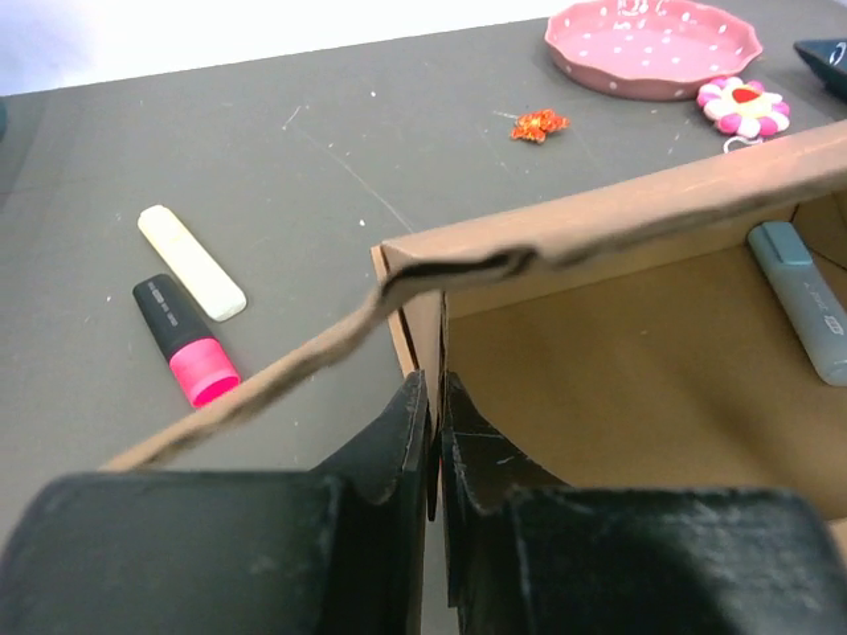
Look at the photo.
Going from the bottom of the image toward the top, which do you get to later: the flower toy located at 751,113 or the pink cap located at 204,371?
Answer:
the flower toy
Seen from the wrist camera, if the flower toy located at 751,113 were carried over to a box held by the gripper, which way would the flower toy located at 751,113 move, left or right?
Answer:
left
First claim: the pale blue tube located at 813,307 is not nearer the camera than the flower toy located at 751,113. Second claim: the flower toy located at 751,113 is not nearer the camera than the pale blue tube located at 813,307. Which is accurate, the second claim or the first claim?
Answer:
the second claim
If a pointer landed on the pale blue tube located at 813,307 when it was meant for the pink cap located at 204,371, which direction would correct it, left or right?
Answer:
left
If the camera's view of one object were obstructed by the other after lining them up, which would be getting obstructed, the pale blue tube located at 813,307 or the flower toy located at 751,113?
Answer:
the flower toy
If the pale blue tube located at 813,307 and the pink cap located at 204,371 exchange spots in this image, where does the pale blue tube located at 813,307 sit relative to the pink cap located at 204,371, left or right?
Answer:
left
